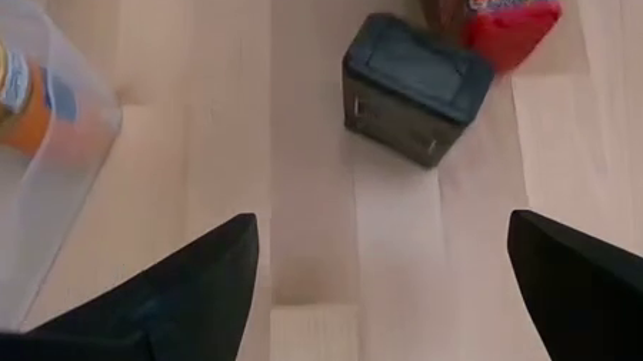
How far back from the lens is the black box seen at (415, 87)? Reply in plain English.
The black box seen at (415, 87) lies at roughly 7.2 inches from the camera.
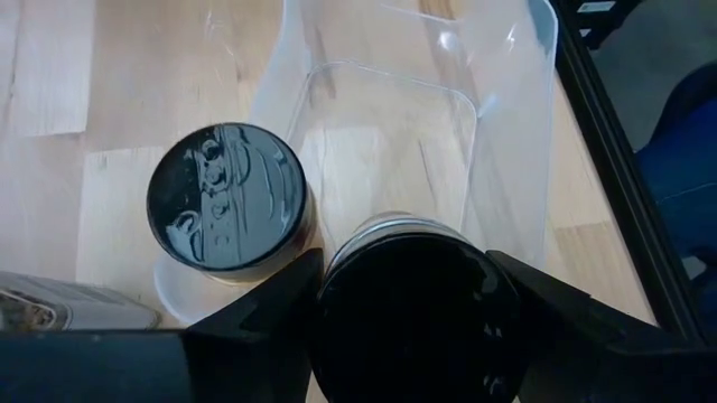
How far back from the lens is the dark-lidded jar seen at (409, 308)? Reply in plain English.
The dark-lidded jar seen at (409, 308) lies at roughly 3.1 inches from the camera.
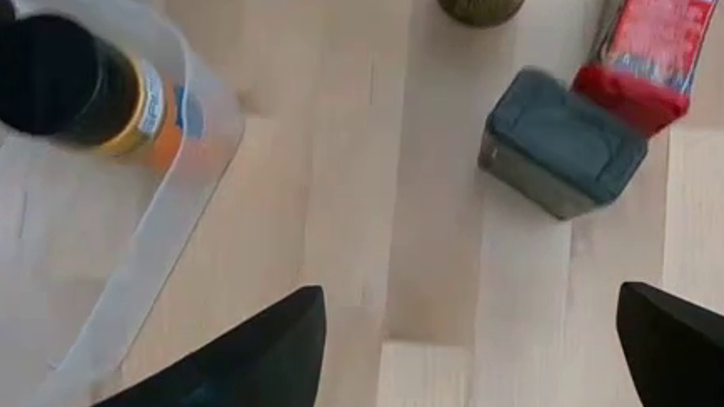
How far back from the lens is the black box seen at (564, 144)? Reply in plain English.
The black box seen at (564, 144) lies at roughly 7.9 inches from the camera.
